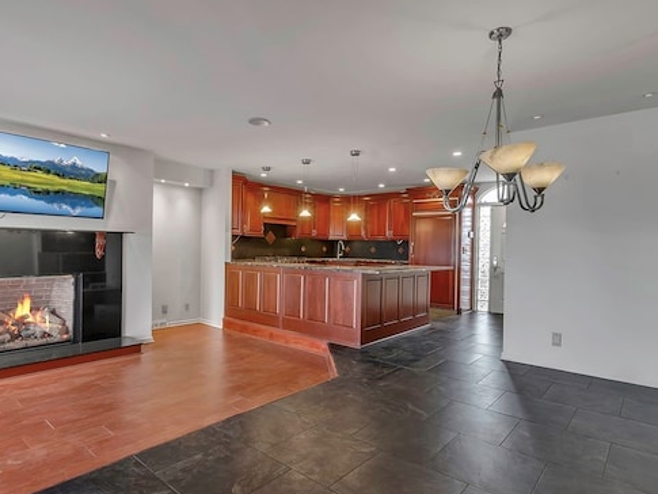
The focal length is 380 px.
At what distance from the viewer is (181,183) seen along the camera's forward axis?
228 inches

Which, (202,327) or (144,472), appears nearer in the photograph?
(144,472)

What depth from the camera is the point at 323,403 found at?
117 inches

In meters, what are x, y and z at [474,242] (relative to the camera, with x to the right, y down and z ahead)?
(2.78, -0.09, 7.41)

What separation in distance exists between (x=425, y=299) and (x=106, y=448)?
453cm

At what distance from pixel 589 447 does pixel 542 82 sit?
2456mm

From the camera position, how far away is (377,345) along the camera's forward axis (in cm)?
470

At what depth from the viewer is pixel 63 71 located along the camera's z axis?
2.63 metres

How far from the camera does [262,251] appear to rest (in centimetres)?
741

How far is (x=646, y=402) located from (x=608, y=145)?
2197 mm

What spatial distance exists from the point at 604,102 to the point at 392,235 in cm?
492

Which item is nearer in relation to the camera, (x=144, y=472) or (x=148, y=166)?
(x=144, y=472)

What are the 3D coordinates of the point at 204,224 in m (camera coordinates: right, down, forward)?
(-2.13, -0.38, 6.44)

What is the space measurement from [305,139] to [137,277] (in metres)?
2.87

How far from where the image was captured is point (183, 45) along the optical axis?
90.4 inches

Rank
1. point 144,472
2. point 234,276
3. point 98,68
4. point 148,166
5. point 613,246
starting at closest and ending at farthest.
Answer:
point 144,472 < point 98,68 < point 613,246 < point 148,166 < point 234,276

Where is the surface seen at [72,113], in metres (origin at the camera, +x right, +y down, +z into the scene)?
(-2.39, -1.24, 3.47)

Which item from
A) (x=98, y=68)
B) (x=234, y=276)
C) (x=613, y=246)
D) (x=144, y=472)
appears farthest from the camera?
(x=234, y=276)

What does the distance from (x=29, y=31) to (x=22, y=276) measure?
2.91 m

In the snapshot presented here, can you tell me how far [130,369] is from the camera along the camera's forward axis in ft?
13.1

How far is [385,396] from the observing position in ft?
10.1

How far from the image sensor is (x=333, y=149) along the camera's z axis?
15.8ft
